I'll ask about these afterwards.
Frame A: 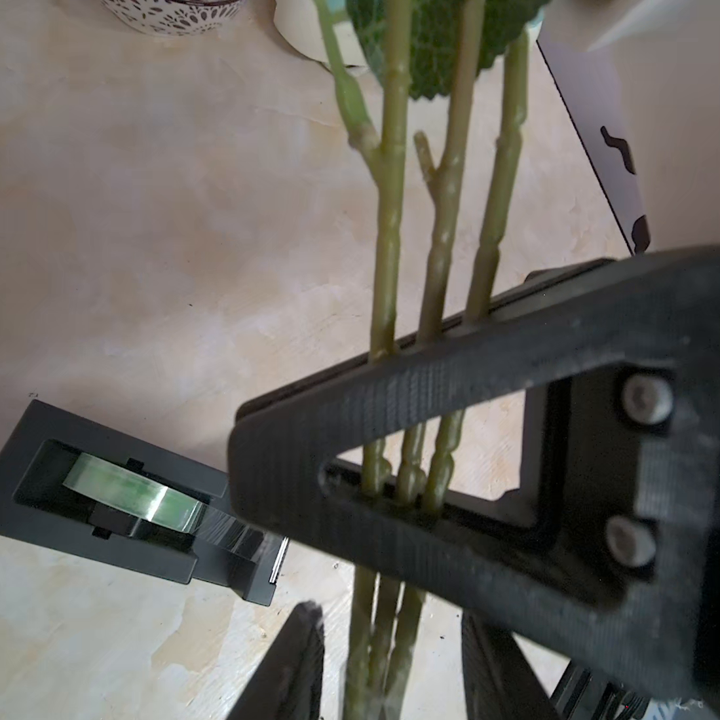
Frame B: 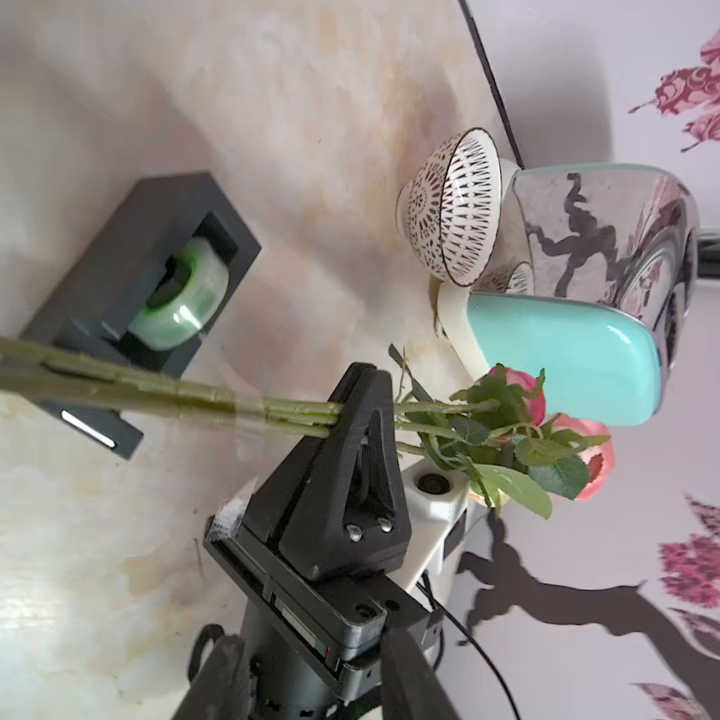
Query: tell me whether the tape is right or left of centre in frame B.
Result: left
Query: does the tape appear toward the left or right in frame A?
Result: left
